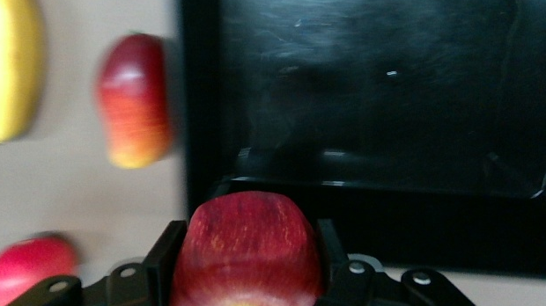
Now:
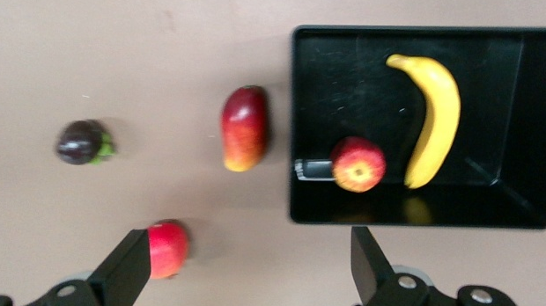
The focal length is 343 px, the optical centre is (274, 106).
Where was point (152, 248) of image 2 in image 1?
[7, 279]
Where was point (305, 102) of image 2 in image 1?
[238, 63]
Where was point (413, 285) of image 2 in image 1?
on the gripper
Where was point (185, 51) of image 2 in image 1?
out of view
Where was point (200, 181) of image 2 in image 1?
[91, 179]
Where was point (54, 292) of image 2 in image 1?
on the gripper
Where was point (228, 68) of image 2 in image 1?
[119, 6]
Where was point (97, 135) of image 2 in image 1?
out of view
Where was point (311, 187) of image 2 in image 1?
hidden
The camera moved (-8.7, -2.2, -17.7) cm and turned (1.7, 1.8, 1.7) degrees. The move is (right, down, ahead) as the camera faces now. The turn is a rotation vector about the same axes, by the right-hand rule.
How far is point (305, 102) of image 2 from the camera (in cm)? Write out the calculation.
Match in image 1: (238, 63)
Lens distortion: small
With the camera's turn undone = (238, 63) rotated by (-1.7, -1.8, -1.7) degrees = (226, 74)
Shift in x = 226 - 305 = -79 px
Pixels from centre = 226 - 274 = -48 px
Depth = (focal length * move right - pixels from centre * move ahead) / shift = (343 * (-8.7) - (-48) * (-17.7)) / (-79) = (-2984.1 - 849.6) / (-79) = -3833.7 / (-79) = 48.5 cm
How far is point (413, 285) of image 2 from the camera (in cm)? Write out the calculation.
Match in image 1: it moves with the camera, so can't triangulate
Depth ≈ 10.2 cm
